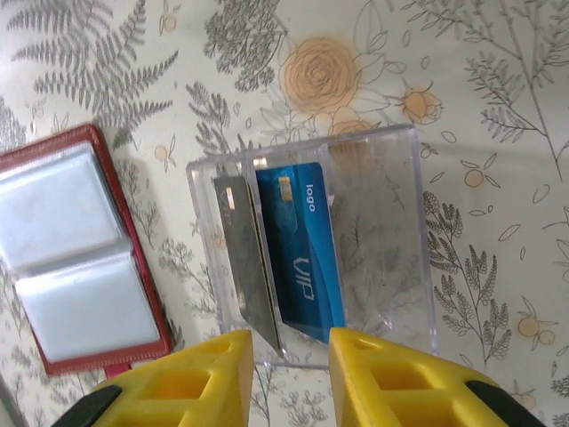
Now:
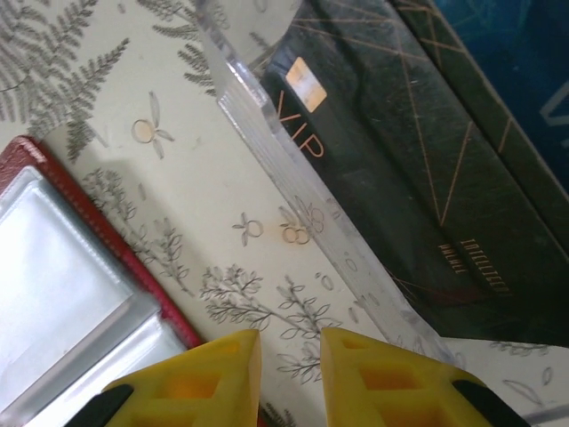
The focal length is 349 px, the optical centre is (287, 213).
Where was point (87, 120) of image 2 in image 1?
[132, 132]
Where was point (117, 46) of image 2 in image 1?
[165, 103]
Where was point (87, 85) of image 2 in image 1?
[139, 114]
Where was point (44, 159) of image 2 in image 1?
[98, 142]
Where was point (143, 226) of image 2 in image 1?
[141, 202]
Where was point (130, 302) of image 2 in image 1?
[118, 239]
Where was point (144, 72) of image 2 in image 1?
[174, 124]
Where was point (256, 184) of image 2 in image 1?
[209, 208]
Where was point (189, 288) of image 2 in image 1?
[153, 244]
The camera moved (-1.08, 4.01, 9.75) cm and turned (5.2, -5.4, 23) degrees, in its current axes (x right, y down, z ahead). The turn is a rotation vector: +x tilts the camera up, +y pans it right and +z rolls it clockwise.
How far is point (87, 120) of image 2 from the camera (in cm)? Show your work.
In image 1: (132, 132)
Lens distortion: small
Without the rotation = (132, 132) rotated by (-5.2, 5.4, -23) degrees = (158, 224)
Shift in y = 224 - 120 = 104 px
Pixels from centre = 224 - 213 = 11 px
Depth = (focal length * move down - pixels from centre * move ahead) / shift = (349 * 4.01 - 11 * 9.75) / 104 = (1399.49 - 107.25) / 104 = 1292.24 / 104 = 12.4 cm
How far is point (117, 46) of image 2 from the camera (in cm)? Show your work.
In image 1: (165, 103)
Lens distortion: small
Without the rotation = (165, 103) rotated by (-5.2, 5.4, -23) degrees = (177, 186)
Shift in y = 186 - 46 = 140 px
Pixels from centre = 186 - 213 = -27 px
Depth = (focal length * move down - pixels from centre * move ahead) / shift = (349 * 4.01 - (-27) * 9.75) / 140 = (1399.49 - (-263.25)) / 140 = 1662.74 / 140 = 11.9 cm
